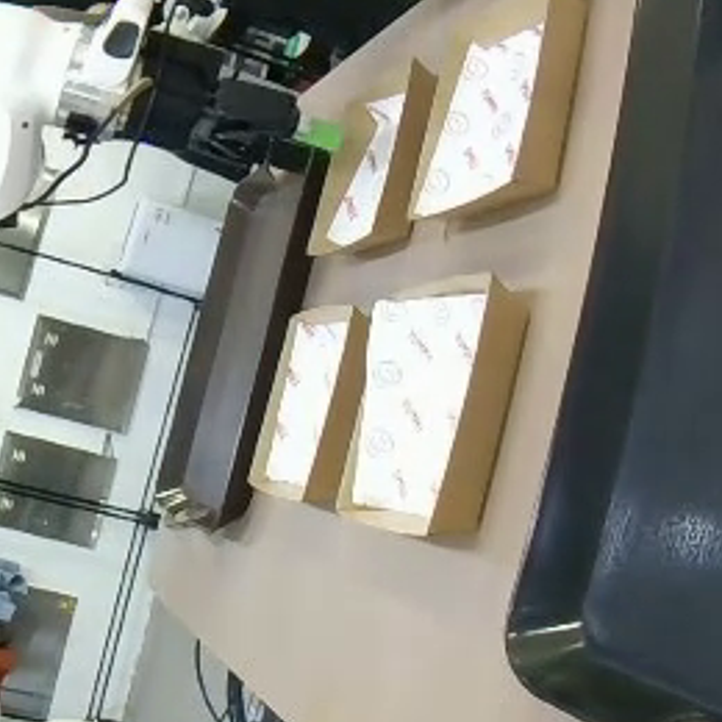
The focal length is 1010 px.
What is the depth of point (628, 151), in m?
0.411
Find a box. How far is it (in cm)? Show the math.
Position in the image: (442, 348)
Edges: (403, 530), (459, 278)
Size in pixels = √((459 − 403)² + (530 − 278)²) = 258 px
Real size ≈ 14.7 cm
Distance from the camera = focal length × real size ÷ size in pixels = 1010 × 14.7 ÷ 258 = 57.5 cm
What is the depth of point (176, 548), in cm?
109.2
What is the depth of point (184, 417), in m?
1.174
